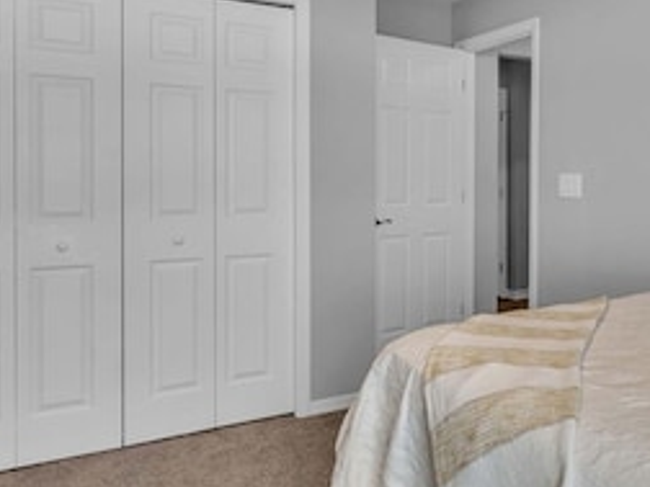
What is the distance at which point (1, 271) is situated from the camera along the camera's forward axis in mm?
3031

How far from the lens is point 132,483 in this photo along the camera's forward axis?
287 centimetres

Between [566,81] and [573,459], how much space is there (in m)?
2.59

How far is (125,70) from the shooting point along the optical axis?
3101 mm

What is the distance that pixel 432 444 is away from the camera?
1.56m

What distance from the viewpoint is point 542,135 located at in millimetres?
3445

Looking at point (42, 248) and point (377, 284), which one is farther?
point (377, 284)

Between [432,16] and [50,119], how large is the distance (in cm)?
231

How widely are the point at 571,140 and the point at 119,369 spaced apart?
2.35 metres

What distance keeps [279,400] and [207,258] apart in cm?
78

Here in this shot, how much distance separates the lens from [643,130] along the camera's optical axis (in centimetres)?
280

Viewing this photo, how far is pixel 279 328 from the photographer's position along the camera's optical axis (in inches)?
136

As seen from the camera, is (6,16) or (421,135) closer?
(6,16)

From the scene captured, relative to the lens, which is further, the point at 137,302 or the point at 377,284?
the point at 377,284

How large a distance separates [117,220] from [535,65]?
2.20 meters

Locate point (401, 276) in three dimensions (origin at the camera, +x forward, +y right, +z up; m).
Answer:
(3.97, 0.48, -0.19)

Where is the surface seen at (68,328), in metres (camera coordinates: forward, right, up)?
(3.13, -0.99, -0.33)

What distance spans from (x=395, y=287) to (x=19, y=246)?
1.86 metres

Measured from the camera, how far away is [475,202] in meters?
4.18

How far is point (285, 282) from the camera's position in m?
3.43

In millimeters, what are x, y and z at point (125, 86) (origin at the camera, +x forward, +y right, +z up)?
(3106, -800, 683)
